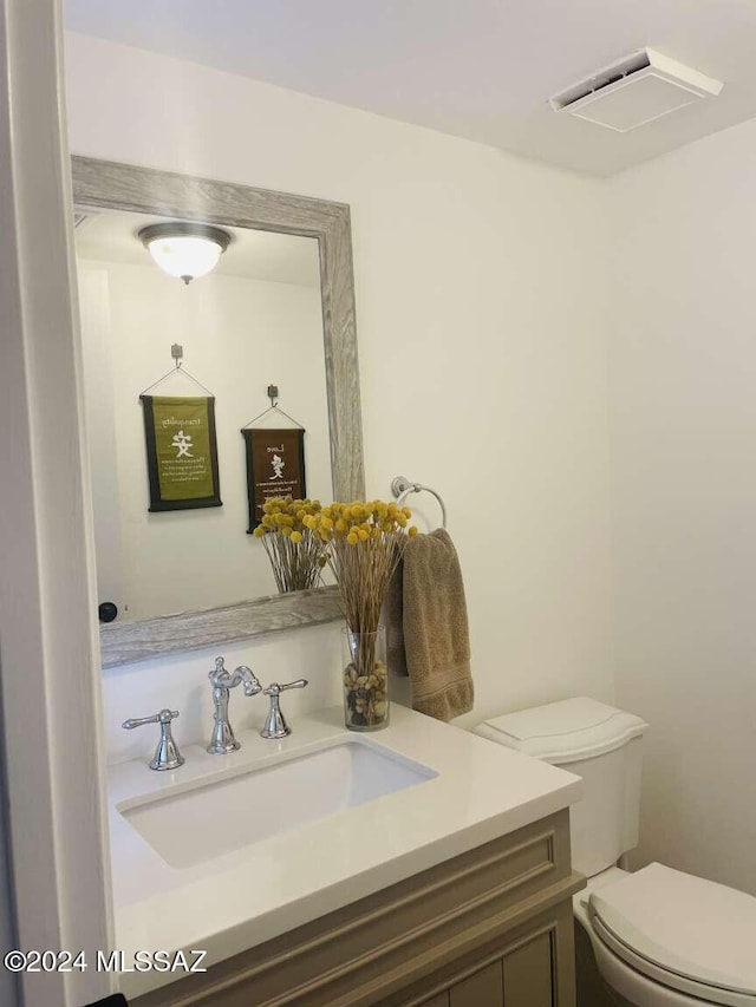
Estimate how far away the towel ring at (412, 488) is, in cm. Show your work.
Edges: (390, 484), (447, 516)
Actual size ≈ 15.8 cm
Size in the image = √((447 - 390)² + (516 - 484)²) = 65 px
Focal length ≈ 770 px
Distance = focal length · actual size / size in the image = 770 · 15.8 / 65 = 187.2 cm
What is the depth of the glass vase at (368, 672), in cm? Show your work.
Edges: (364, 633), (367, 731)
Actual size ≈ 20.7 cm
Size in the image = √((367 - 364)² + (731 - 633)²) = 98 px
Distance = focal length · actual size / size in the image = 770 · 20.7 / 98 = 162.6 cm
